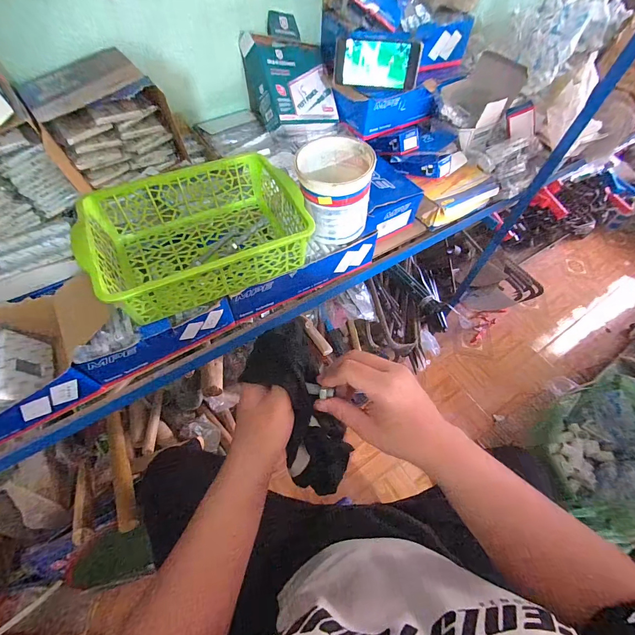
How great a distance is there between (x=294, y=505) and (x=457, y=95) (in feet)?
3.043

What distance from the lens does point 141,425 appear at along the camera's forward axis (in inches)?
34.11

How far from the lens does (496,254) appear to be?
50.33 inches

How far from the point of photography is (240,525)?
330 millimetres

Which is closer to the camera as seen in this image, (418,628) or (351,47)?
(418,628)

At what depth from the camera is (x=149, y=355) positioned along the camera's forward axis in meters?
0.481

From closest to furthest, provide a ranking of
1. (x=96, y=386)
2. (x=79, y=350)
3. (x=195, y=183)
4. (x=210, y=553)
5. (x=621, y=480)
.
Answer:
1. (x=210, y=553)
2. (x=79, y=350)
3. (x=96, y=386)
4. (x=195, y=183)
5. (x=621, y=480)

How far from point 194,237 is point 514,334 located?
143.9 centimetres

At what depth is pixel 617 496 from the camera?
67.0 cm

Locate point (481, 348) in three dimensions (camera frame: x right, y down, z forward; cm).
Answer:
(70.5, 13.1, 137.9)

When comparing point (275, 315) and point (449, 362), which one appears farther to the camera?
point (449, 362)

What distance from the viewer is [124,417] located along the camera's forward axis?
888mm

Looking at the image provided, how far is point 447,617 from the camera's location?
25.8cm

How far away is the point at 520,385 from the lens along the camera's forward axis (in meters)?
1.362

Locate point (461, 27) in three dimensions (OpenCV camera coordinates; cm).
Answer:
(31.3, -62.8, 69.6)

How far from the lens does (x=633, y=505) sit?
25.47 inches

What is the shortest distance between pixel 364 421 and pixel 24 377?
458 mm

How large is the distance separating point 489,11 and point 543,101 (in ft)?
1.332

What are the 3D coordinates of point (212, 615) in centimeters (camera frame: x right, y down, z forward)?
(-10.2, 29.0, 31.2)

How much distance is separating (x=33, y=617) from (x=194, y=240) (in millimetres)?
1121

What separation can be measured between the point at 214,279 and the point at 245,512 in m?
0.284

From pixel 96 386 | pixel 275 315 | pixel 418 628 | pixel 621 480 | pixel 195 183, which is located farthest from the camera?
pixel 621 480
